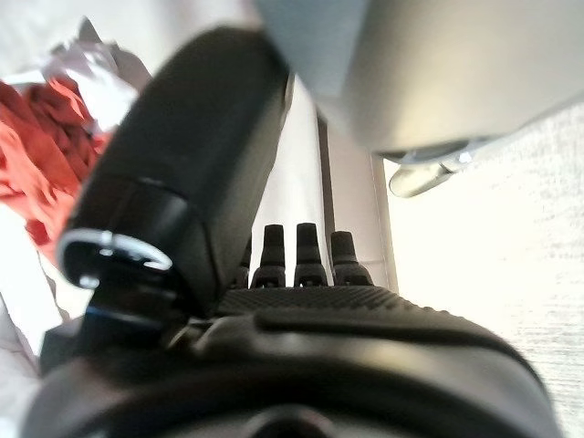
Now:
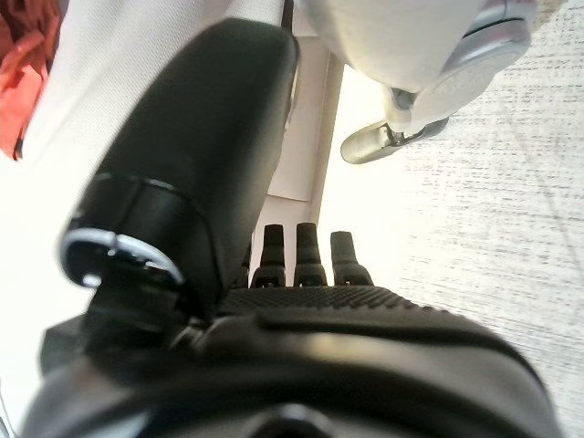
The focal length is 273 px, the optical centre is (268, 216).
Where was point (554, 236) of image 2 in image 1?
out of view
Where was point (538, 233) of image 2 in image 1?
out of view
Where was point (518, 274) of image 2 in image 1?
out of view
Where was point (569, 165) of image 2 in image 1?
out of view
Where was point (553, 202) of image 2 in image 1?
out of view
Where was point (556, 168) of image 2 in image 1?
out of view
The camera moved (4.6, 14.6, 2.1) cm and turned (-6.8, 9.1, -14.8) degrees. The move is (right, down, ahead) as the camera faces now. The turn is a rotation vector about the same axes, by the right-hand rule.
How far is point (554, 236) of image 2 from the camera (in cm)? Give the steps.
Match in image 1: out of view, so can't triangulate
Depth ≈ 47.2 cm
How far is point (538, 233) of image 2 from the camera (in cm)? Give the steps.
Match in image 1: out of view, so can't triangulate
Depth ≈ 47.9 cm
